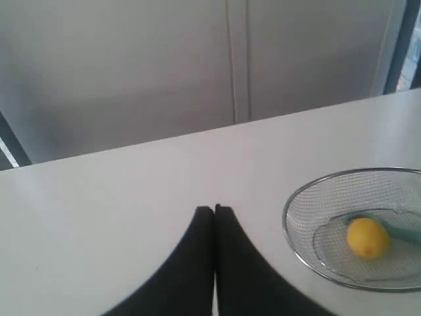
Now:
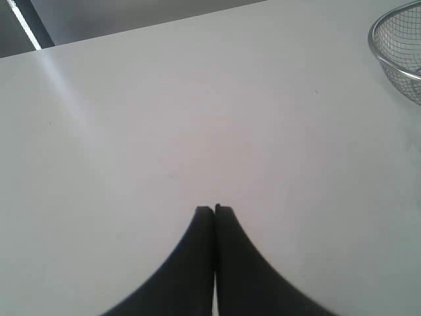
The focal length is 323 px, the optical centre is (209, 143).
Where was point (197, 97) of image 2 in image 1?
[163, 243]
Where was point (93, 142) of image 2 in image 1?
[80, 294]
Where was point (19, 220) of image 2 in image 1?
out of view
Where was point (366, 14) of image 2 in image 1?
[286, 159]
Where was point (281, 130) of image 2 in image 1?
hidden
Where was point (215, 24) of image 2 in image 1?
[173, 152]
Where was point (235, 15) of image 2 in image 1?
[190, 143]
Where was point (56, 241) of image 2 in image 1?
out of view
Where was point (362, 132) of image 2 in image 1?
hidden
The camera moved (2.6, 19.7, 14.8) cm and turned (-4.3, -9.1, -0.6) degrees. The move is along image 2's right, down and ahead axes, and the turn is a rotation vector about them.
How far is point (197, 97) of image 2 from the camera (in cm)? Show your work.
Match in image 1: (163, 243)
Lens distortion: small
Without the rotation = (163, 243) rotated by (4.3, 9.1, 0.6) degrees = (214, 216)
Parallax in y = 216 - 97 = 119 px
Pixels from centre = 216 - 143 = 73 px
Depth = (focal length × move down - pixels from centre × move ahead) / parallax = (323 × 19.7 - 73 × 14.8) / 119 = (6363.1 - 1080.4) / 119 = 5282.7 / 119 = 44.4 cm
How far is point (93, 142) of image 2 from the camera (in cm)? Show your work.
Match in image 1: (80, 294)
Lens distortion: small
Without the rotation = (80, 294) rotated by (4.3, 9.1, 0.6) degrees = (138, 258)
Parallax in y = 258 - 142 = 116 px
Pixels from centre = 258 - 143 = 115 px
Depth = (focal length × move down - pixels from centre × move ahead) / parallax = (323 × 19.7 - 115 × 14.8) / 116 = (6363.1 - 1702) / 116 = 4661.1 / 116 = 40.2 cm
